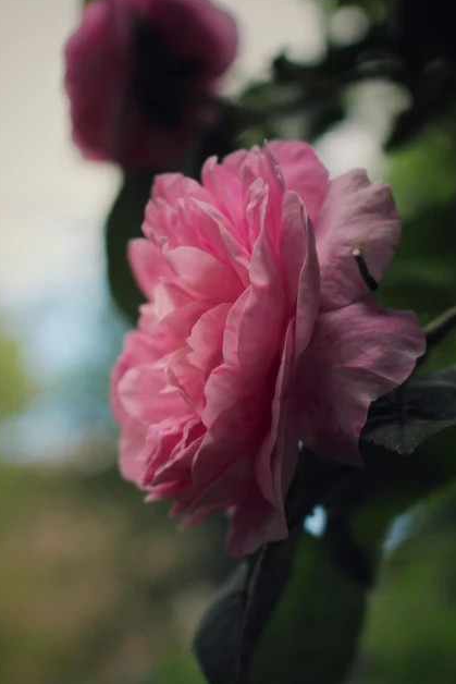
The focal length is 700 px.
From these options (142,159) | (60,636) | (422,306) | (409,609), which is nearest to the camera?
(422,306)

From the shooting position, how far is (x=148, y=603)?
131 centimetres

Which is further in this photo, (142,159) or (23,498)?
(23,498)

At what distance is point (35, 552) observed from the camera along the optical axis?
4.51 feet

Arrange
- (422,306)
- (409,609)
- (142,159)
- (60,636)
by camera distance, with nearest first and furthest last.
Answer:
(422,306)
(142,159)
(409,609)
(60,636)

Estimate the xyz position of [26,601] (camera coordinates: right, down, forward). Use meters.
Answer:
(-0.39, 0.50, 1.32)

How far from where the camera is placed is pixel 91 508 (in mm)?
1369

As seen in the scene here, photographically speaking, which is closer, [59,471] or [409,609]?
[409,609]

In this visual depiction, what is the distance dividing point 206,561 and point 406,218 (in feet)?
3.23

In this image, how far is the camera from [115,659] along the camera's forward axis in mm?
1259

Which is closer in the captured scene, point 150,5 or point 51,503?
point 150,5

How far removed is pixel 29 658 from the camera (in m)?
1.25

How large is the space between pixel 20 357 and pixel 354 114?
164 centimetres

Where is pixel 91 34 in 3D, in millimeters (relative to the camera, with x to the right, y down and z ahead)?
(-51, -115, 261)

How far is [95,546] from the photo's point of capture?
1.37 meters

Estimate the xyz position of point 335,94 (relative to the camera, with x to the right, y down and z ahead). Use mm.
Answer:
(43, -99, 280)

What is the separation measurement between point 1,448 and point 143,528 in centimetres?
40

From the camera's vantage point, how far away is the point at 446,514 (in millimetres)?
370

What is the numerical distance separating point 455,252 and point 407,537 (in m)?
0.18

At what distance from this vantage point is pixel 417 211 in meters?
0.26

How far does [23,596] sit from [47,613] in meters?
0.06

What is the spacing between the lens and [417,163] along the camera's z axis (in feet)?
1.54

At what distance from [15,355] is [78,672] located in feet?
3.01
